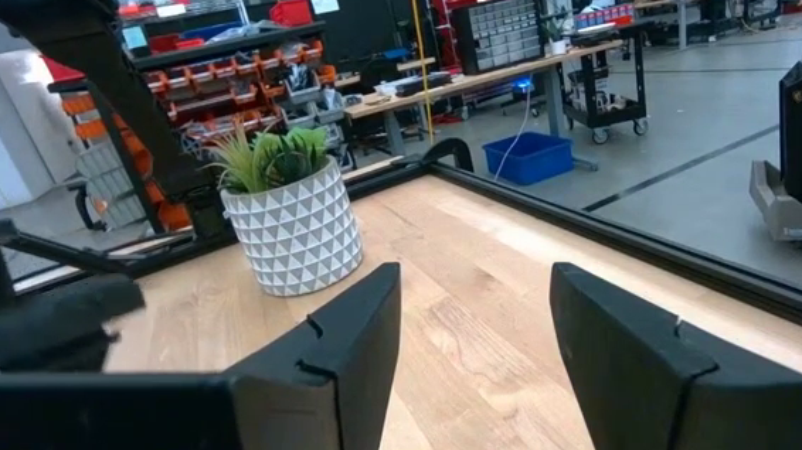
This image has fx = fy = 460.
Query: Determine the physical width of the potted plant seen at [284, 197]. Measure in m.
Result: 0.124 m
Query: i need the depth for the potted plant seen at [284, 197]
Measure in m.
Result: 0.458 m
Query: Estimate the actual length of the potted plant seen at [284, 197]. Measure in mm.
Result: 180 mm
